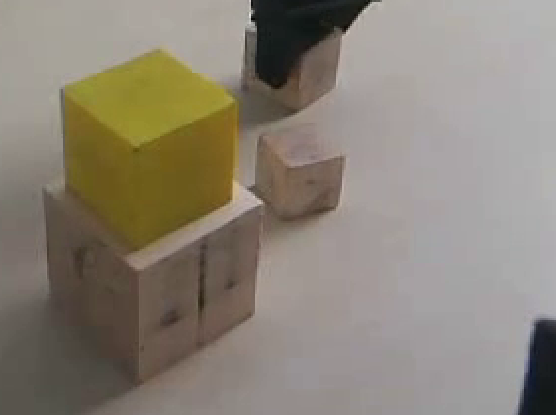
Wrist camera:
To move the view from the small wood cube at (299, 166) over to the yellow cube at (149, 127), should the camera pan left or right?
left
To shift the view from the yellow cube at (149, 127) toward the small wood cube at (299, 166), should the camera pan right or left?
right
